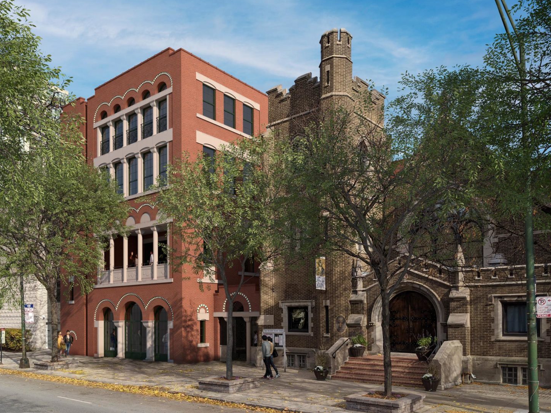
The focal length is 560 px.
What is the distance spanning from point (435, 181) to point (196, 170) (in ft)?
37.1

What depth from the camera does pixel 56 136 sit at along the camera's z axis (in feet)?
48.6

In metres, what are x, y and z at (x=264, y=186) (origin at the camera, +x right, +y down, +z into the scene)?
(-0.44, -0.76, 21.51)

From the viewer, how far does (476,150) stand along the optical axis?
13.9 metres

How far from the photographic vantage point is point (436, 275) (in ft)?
77.5

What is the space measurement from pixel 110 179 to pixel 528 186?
25.8 metres

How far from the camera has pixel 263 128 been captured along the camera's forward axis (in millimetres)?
36354

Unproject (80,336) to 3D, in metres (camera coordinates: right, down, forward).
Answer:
(-13.01, 8.70, 37.05)

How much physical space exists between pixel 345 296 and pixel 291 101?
10.6m

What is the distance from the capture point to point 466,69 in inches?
595

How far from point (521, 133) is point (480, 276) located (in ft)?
33.9

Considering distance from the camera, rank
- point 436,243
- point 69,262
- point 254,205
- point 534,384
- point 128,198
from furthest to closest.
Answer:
point 128,198 → point 69,262 → point 254,205 → point 436,243 → point 534,384

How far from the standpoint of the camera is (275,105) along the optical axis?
3028cm

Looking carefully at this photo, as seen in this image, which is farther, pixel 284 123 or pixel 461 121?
pixel 284 123

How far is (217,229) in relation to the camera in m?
22.7

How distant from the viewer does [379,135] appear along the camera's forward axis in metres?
19.7

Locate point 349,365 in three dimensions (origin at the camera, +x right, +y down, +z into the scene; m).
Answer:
(3.18, 6.78, 23.75)

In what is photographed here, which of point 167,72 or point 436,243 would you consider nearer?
point 436,243

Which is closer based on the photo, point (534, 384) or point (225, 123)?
point (534, 384)

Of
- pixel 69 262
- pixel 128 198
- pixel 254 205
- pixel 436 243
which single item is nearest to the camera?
pixel 436 243

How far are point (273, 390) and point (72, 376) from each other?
10868 mm

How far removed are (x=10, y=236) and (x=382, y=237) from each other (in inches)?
796

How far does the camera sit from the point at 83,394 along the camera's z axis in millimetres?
19957
